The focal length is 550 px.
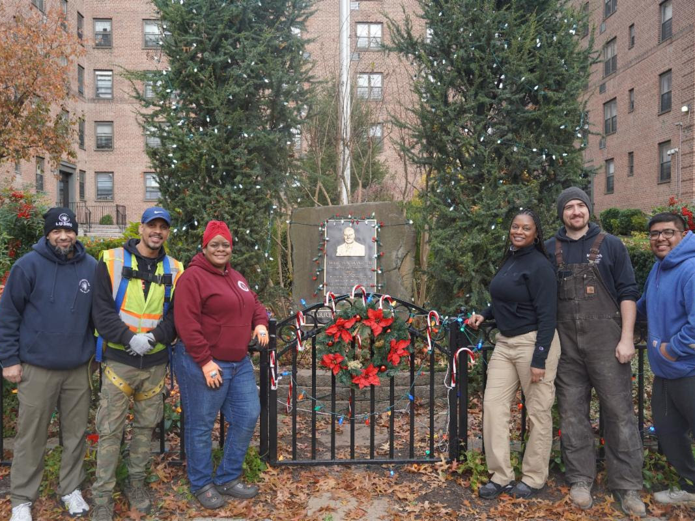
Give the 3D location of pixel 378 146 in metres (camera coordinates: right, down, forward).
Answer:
(0.74, -2.76, 13.16)

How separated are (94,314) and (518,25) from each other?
20.2 feet

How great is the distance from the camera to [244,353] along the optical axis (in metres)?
3.74

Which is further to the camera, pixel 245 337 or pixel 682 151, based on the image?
pixel 682 151

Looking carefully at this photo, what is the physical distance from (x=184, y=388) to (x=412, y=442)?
71.3 inches

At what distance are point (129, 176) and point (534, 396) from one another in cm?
3042

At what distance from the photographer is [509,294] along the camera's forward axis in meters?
3.67

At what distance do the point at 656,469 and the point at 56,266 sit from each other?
4.55 metres

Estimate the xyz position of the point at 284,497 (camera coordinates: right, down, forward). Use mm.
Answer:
(-441, 1673, 3865)

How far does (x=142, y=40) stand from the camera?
1170 inches

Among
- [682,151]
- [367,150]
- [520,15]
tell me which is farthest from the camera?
[682,151]

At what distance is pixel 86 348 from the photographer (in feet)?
11.6

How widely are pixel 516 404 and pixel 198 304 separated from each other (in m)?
3.96

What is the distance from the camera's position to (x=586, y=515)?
11.8ft

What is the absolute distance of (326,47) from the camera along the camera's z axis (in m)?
16.3

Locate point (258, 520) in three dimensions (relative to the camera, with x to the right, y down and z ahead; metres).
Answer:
(-0.58, 1.70, 3.59)

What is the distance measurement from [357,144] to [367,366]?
8.22 meters

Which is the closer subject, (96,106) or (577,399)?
(577,399)

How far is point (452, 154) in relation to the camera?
23.3 feet

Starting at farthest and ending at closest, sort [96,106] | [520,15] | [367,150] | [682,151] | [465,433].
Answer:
[96,106], [682,151], [367,150], [520,15], [465,433]

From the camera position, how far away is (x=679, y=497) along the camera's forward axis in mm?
3681

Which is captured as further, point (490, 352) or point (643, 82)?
point (643, 82)

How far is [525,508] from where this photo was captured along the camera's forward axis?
145 inches
